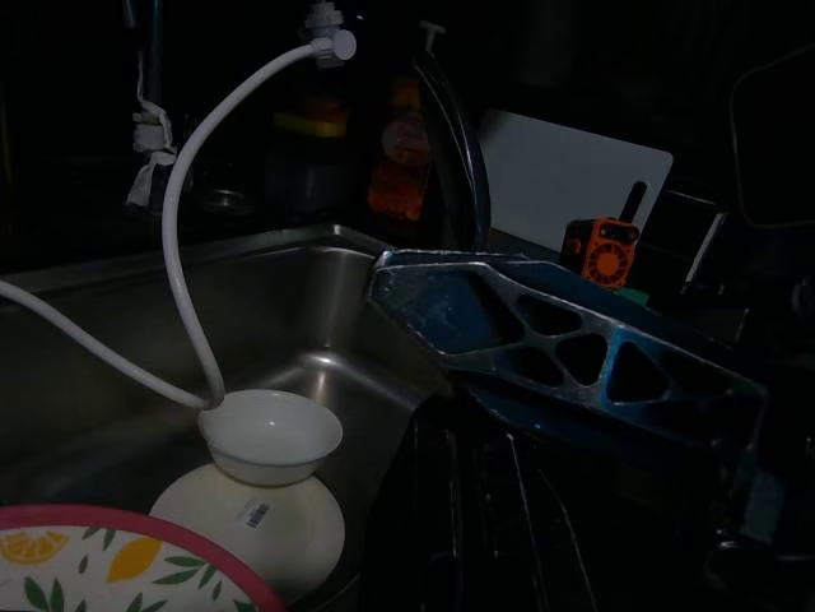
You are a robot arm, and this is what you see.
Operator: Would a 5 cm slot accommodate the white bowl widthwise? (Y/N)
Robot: N.
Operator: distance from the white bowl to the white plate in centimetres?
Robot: 8.6 cm.
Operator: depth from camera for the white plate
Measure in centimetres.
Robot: 46.2 cm.
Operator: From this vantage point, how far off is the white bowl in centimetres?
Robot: 52.5 cm.
